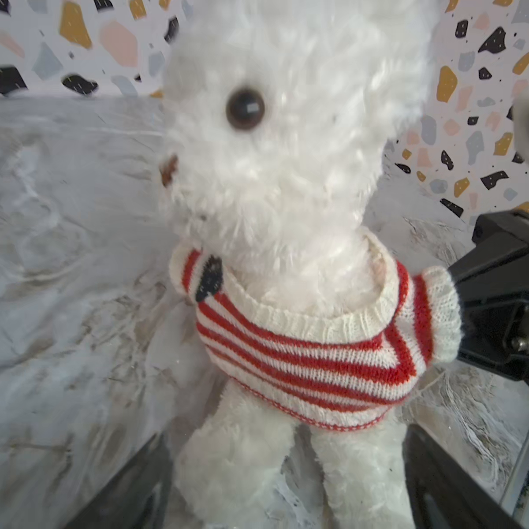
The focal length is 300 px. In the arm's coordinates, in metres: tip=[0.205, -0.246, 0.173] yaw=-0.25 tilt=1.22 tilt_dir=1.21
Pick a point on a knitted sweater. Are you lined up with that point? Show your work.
Knitted sweater: at (332, 370)
Going straight down, the gripper lands at: (217, 512)
Offset right in the image ≈ 0.036 m
Offset up in the image ≈ 0.045 m
Image right, in the arm's axes = (cos(yaw), sin(yaw)) = (cos(-0.25), sin(-0.25)) = (0.969, -0.247)
Image up, in the arm's axes = (-sin(yaw), cos(yaw)) = (0.247, 0.969)
Move = offset right · image right + offset up · image up = 0.036 · (0.969, -0.247) + 0.045 · (0.247, 0.969) = (0.046, 0.035) m
Goal = tip + move = (0.205, -0.246) + (0.046, 0.035) = (0.251, -0.211) m
Distance to move = √(0.046² + 0.035²) = 0.058 m
Lined up (within 0.02 m)? 0.058 ≥ 0.02, so no
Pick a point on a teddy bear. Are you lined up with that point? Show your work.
Teddy bear: at (293, 85)
Going straight down, the gripper lands at: (217, 512)
Offset right in the image ≈ -0.017 m, after correcting for the viewing angle (in raw pixels, the point is right of the landing spot)
Offset up in the image ≈ 0.102 m
Image right, in the arm's axes = (cos(yaw), sin(yaw)) = (cos(-0.25), sin(-0.25)) = (0.969, -0.247)
Image up, in the arm's axes = (-sin(yaw), cos(yaw)) = (0.247, 0.969)
Move = offset right · image right + offset up · image up = -0.017 · (0.969, -0.247) + 0.102 · (0.247, 0.969) = (0.009, 0.103) m
Goal = tip + move = (0.205, -0.246) + (0.009, 0.103) = (0.214, -0.143) m
Distance to move = √(0.009² + 0.103²) = 0.103 m
Lined up (within 0.02 m)? 0.103 ≥ 0.02, so no
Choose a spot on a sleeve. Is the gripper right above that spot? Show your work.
Sleeve: at (443, 302)
Going straight down, the gripper lands at: (217, 512)
Offset right in the image ≈ 0.079 m
Offset up in the image ≈ 0.064 m
Image right, in the arm's axes = (cos(yaw), sin(yaw)) = (cos(-0.25), sin(-0.25)) = (0.969, -0.247)
Image up, in the arm's axes = (-sin(yaw), cos(yaw)) = (0.247, 0.969)
Move = offset right · image right + offset up · image up = 0.079 · (0.969, -0.247) + 0.064 · (0.247, 0.969) = (0.092, 0.043) m
Goal = tip + move = (0.205, -0.246) + (0.092, 0.043) = (0.297, -0.203) m
Distance to move = √(0.092² + 0.043²) = 0.102 m
Lined up (within 0.02 m)? 0.102 ≥ 0.02, so no
